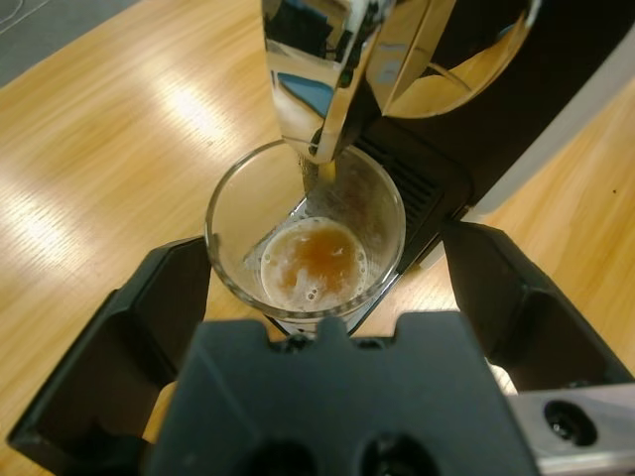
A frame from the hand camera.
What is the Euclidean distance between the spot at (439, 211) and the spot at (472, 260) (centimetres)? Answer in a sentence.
The vector from the spot at (439, 211) to the spot at (472, 260) has a length of 3 centimetres.
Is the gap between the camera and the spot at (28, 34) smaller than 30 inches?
no
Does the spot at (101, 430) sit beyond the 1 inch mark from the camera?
yes
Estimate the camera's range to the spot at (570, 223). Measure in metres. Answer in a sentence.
Relative to the camera, the spot at (570, 223) sits at a depth of 0.23 metres.
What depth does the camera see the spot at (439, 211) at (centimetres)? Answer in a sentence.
Relative to the camera, the spot at (439, 211) sits at a depth of 12 centimetres.
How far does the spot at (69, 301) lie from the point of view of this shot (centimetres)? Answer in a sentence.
From the lens, the spot at (69, 301) is about 20 centimetres away.
